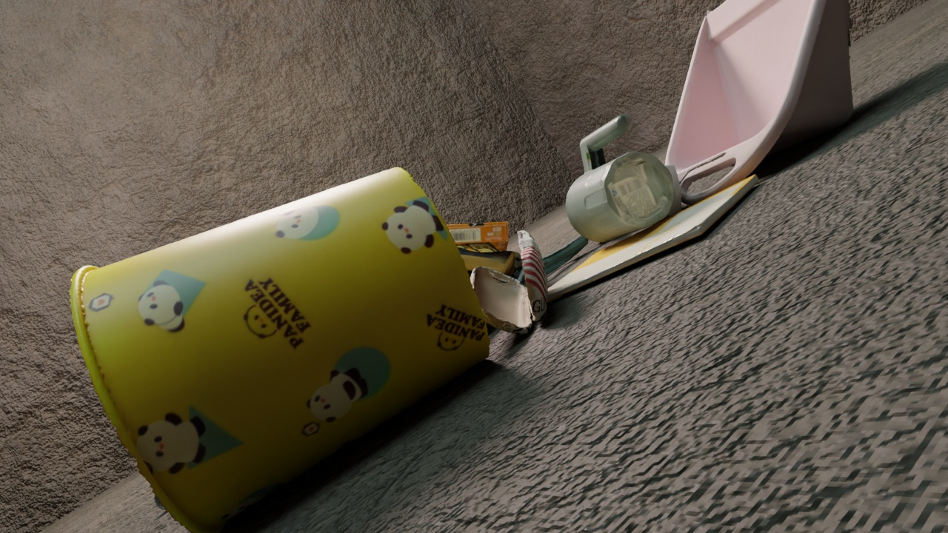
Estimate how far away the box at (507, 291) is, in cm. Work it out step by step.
Edge pixels: (519, 230), (519, 334)
Real size ≈ 9.7 cm
Size in the image = 334 - 230 = 104 px
Focal length ≈ 680 px
Depth = focal length * real size / size in the image = 680 * 9.7 / 104 = 63.4 cm
